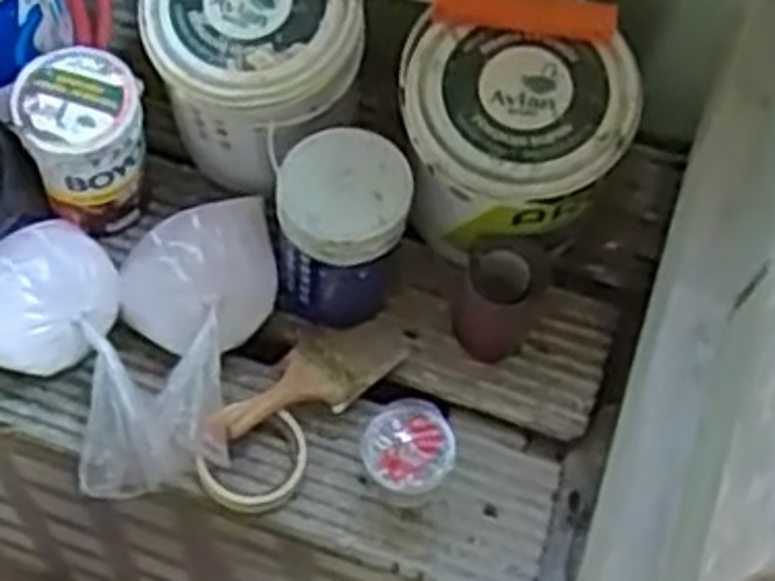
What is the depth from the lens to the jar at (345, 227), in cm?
103.8
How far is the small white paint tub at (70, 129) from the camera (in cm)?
107.8
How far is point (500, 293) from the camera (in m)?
1.010
